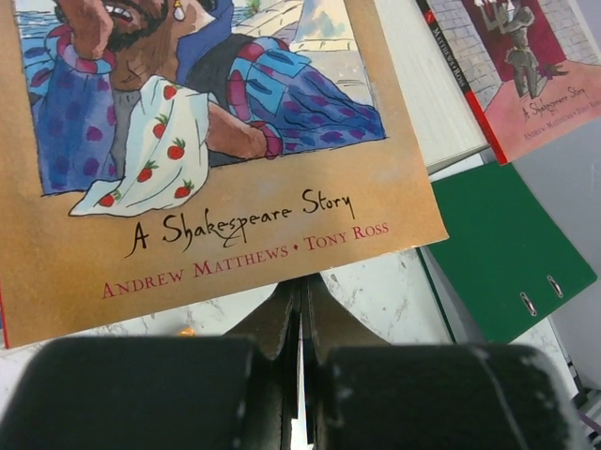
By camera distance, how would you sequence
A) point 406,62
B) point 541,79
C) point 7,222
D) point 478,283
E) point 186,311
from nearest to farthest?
point 7,222
point 406,62
point 541,79
point 186,311
point 478,283

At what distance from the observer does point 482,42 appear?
22.0cm

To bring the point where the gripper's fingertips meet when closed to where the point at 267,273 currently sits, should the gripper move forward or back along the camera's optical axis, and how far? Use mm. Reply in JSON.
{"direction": "back", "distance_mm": 36}

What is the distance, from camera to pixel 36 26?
11.3cm

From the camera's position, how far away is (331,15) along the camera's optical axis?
5.39 inches

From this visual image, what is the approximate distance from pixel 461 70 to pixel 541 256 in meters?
0.57

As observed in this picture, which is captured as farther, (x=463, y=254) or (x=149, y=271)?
(x=463, y=254)

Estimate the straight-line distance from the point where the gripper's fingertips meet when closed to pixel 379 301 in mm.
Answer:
442

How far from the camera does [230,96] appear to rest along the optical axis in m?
0.12

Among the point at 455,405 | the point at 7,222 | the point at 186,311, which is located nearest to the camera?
the point at 455,405

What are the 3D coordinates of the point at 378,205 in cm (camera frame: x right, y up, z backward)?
(2.5, 0.7, -12.5)

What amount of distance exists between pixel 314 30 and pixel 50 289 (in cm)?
12.1

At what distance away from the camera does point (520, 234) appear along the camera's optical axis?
661 millimetres

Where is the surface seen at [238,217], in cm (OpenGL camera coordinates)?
(-2.1, 0.3, -11.5)

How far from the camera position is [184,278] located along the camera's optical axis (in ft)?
0.36

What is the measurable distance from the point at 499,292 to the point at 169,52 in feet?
2.00

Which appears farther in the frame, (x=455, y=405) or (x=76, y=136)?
(x=76, y=136)

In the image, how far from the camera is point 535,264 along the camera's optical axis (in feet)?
2.10

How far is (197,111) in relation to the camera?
0.387ft

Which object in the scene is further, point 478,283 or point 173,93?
point 478,283

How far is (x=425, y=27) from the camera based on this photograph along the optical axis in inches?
8.29

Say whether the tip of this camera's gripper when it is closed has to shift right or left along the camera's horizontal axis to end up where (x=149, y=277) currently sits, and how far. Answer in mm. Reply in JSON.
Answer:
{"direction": "left", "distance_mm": 44}

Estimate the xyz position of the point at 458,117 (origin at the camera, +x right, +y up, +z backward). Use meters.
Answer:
(0.086, 0.061, -0.205)

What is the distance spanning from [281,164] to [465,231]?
0.58m

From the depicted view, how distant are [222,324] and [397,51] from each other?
0.38 meters

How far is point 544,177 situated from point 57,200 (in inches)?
32.09

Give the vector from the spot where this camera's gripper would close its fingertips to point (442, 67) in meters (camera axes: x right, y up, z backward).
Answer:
(0.080, 0.109, -0.060)
